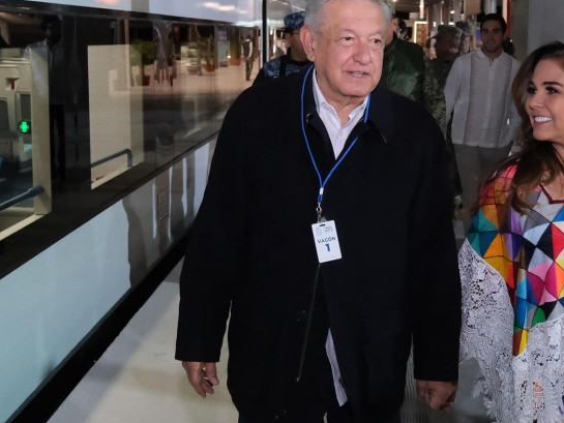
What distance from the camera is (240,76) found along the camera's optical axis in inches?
402

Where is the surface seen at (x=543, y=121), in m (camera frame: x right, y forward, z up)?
(0.67, 2.70, 0.23)

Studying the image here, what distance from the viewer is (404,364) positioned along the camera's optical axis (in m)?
2.51

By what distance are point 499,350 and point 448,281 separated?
1.52 ft

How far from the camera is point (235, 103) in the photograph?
2.51m

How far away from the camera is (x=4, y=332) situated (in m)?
3.49

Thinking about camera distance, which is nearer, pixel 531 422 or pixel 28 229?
pixel 531 422

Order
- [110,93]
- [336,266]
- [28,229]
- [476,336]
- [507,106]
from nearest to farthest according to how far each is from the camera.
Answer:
[336,266] < [476,336] < [28,229] < [110,93] < [507,106]

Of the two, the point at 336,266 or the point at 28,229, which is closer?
the point at 336,266

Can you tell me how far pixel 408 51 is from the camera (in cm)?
669

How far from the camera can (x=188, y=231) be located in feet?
25.5

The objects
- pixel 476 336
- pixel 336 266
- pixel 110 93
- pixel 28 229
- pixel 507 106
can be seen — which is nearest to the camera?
pixel 336 266

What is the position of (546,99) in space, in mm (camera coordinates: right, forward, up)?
(676, 2703, 285)

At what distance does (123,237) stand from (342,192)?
3146mm

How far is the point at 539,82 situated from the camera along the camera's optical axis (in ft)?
8.95

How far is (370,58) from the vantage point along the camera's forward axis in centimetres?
232

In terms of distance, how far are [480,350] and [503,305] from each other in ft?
0.48

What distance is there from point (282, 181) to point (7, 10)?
1539mm

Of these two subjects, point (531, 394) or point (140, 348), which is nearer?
point (531, 394)

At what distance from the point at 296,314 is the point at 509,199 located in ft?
2.26

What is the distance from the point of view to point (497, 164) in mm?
2856

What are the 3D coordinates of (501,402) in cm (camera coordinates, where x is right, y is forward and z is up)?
(60, 287, -52)

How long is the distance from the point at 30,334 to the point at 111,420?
58 centimetres
